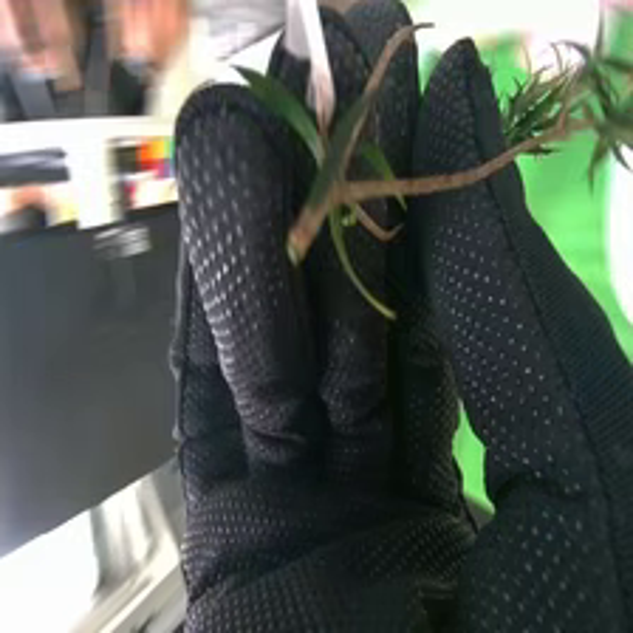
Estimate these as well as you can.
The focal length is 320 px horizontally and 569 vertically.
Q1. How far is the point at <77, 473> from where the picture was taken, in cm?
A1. 69.7 centimetres

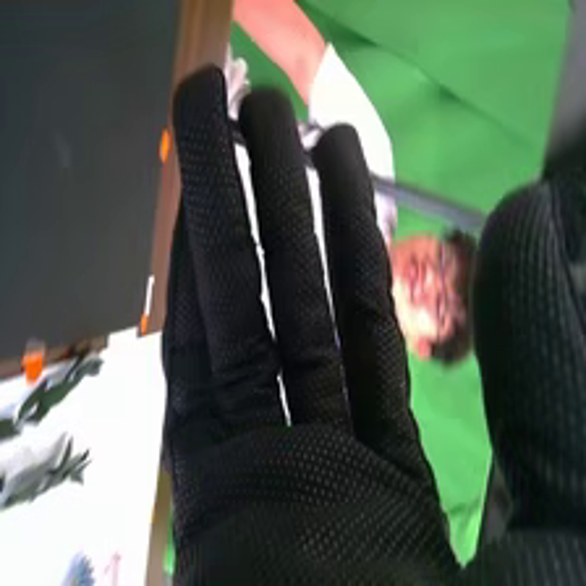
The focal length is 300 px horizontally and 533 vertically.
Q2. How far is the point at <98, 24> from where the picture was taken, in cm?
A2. 21.7 centimetres

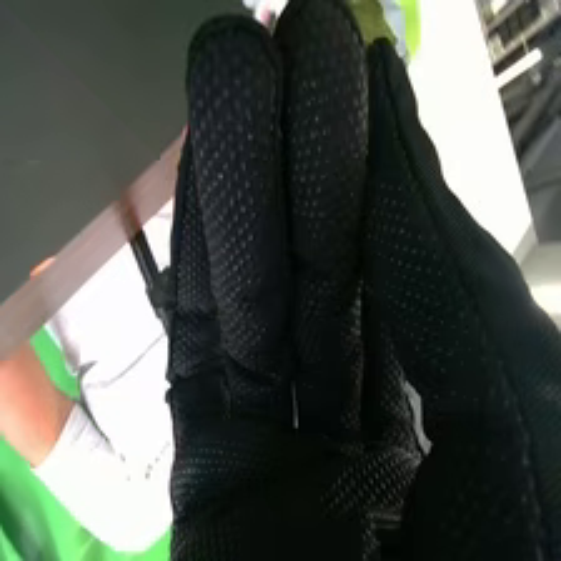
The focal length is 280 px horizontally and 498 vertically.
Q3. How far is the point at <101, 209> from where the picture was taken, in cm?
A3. 25.2 centimetres

